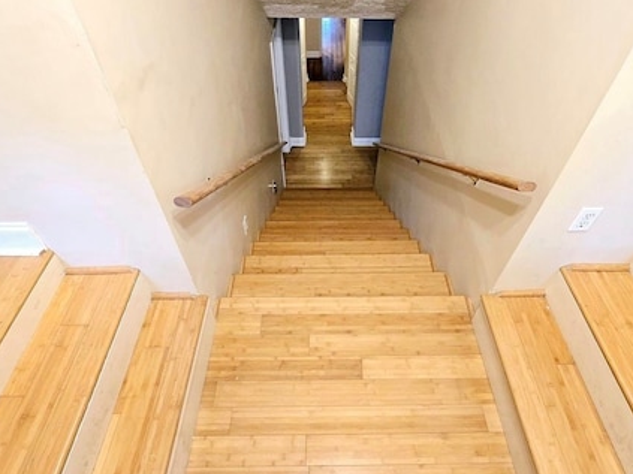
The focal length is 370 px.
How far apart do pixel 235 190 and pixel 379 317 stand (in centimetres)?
114

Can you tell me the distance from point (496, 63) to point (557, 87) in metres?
0.45

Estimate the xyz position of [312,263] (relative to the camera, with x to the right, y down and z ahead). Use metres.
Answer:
(-0.02, 0.15, 2.42)

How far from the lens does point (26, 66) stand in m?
0.83

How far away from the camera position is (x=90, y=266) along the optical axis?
1.48 metres

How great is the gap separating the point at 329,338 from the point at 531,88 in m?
1.28

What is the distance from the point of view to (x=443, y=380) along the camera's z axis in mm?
1629

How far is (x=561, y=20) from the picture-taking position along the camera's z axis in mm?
1017

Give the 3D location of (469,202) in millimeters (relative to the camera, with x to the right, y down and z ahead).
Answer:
(777, -189, 1873)

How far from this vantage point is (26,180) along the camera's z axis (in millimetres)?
1135

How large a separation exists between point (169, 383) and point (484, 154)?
155 cm

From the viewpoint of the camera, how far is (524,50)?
1.22 meters

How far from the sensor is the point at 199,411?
1558mm

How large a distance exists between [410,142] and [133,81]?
258 centimetres

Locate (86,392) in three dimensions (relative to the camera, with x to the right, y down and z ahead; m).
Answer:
(-0.70, 0.46, 1.23)

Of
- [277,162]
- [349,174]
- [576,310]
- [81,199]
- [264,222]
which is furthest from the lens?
[349,174]

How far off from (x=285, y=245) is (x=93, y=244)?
150 cm

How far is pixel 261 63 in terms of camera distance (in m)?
3.13

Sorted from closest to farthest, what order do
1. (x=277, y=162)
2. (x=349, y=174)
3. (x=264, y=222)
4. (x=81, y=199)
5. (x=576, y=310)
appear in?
(x=81, y=199) → (x=576, y=310) → (x=264, y=222) → (x=277, y=162) → (x=349, y=174)

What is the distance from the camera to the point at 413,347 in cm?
172

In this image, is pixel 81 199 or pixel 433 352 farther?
pixel 433 352

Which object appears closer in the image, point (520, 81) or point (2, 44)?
point (2, 44)

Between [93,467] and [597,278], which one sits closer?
[93,467]
